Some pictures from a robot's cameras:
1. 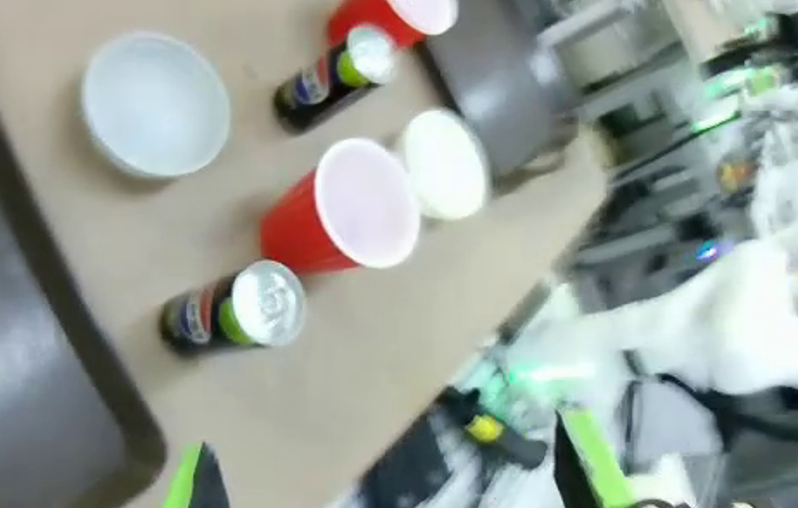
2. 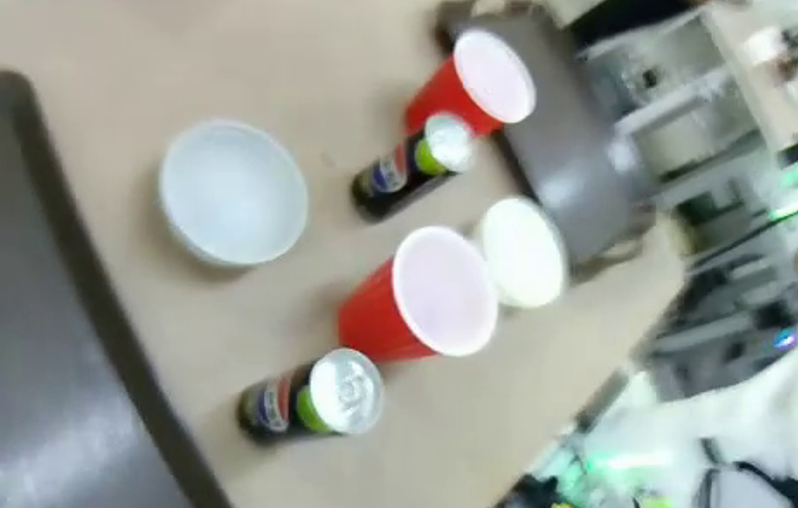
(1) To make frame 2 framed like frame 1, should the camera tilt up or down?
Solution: down
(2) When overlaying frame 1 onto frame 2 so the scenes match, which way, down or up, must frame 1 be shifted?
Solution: down
